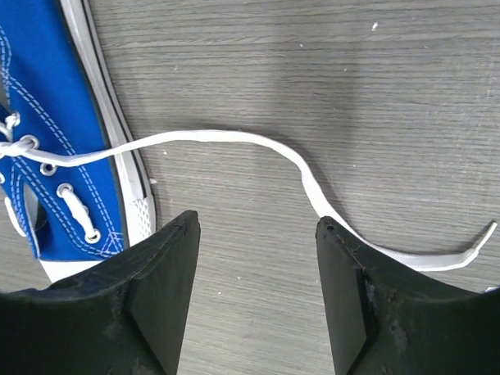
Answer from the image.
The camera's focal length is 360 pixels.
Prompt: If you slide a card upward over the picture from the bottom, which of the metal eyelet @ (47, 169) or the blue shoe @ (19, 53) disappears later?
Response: the blue shoe

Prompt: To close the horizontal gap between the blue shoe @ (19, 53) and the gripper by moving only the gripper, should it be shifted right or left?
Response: left

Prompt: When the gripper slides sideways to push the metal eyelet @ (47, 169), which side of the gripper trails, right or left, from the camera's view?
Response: right

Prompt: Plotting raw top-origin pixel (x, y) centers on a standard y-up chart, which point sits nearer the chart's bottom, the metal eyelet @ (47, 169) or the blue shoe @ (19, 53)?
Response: the blue shoe

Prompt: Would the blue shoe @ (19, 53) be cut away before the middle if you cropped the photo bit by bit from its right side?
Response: no

